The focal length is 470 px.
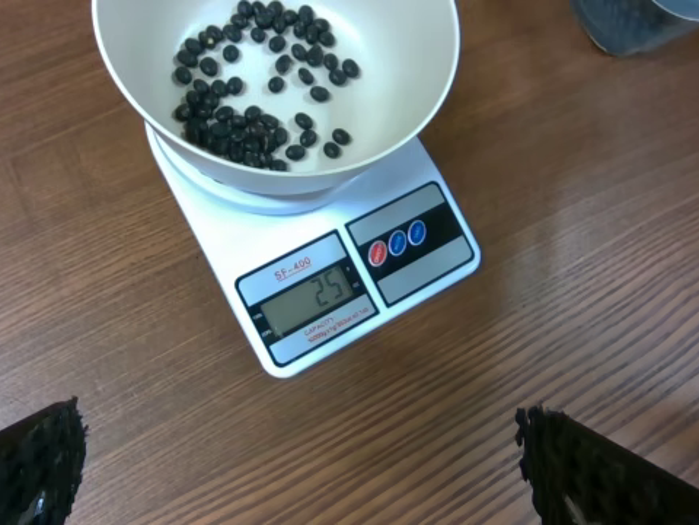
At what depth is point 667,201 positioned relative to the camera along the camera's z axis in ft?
1.200

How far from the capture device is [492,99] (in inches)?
13.93

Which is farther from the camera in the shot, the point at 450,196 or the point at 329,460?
the point at 450,196

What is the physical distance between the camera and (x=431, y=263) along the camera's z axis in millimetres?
293

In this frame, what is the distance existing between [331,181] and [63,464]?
15.8cm

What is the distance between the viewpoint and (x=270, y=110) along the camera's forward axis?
0.268 m

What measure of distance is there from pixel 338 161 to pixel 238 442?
16.8cm

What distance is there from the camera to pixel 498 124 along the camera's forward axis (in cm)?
35.0

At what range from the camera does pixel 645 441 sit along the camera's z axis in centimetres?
31.6

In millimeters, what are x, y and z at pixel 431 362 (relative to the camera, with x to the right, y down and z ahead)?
(50, 62, 296)

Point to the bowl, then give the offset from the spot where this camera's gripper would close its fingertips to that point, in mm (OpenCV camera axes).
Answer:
(421, 108), offset (42, -107, 134)

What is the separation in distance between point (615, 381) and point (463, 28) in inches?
10.76

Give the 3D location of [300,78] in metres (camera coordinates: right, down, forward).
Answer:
(-0.029, -0.108, 0.275)

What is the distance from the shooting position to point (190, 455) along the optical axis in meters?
0.253

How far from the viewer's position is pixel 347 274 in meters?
0.277

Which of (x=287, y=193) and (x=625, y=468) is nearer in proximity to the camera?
(x=625, y=468)

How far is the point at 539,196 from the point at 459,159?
0.206 ft

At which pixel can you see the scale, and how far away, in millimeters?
[328,292], 273 millimeters

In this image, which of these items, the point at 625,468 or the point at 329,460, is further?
the point at 329,460
